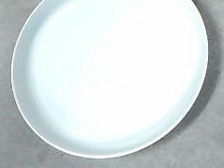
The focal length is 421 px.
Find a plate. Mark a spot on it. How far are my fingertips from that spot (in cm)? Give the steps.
Where the fingertips would meet: pixel (110, 134), depth ≈ 12.3 cm
Plate: pixel (109, 60), depth ≈ 39.6 cm
Ahead = object depth - fingertip depth = 39.6 - 12.3 = 27.3 cm
Right of the fingertips ≈ 0.1 cm
Down from the fingertips ≈ -0.3 cm
Distance = sqrt(ahead^2 + right^2 + down^2) = sqrt(27.3^2 + 0.1^2 + (-0.3)^2) = 27.3 cm
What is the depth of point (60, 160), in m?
0.373
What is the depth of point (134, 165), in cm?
35.3
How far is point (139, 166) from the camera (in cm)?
35.2
